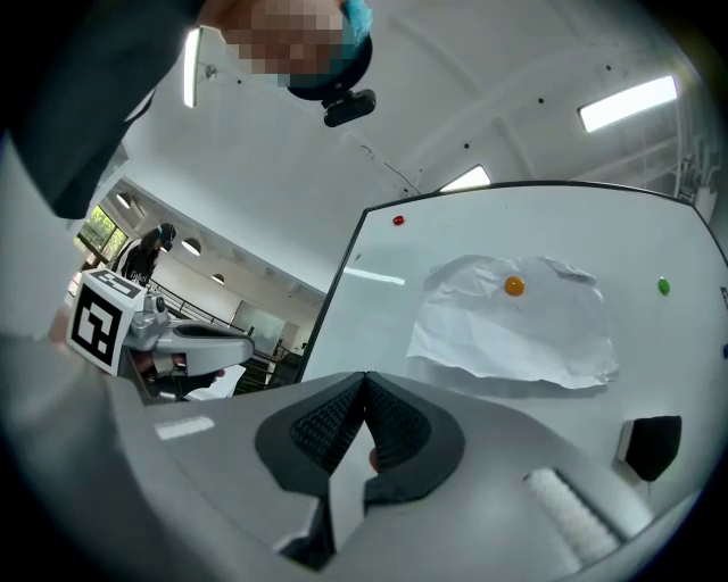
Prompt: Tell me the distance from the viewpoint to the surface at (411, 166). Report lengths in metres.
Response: It's 1.990 metres away.

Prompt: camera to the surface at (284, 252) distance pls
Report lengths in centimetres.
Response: Its depth is about 277.6 centimetres.

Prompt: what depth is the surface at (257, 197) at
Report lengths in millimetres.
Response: 2503 millimetres, roughly.

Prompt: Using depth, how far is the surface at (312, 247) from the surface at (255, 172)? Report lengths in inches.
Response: Roughly 68.2 inches.

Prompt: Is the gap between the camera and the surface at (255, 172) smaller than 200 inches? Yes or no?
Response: Yes.

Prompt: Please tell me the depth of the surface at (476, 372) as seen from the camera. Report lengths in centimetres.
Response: 16.9 centimetres.

